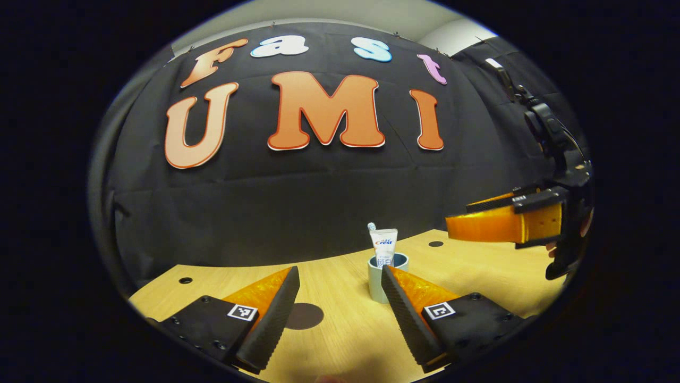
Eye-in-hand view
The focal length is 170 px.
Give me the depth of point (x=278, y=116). Around 43.9 cm
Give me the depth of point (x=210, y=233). Around 42.1 cm
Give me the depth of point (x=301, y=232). Around 52.5 cm
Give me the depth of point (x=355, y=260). Around 52.9 cm
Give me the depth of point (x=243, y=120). Around 40.9 cm
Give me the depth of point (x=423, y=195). Around 65.1 cm
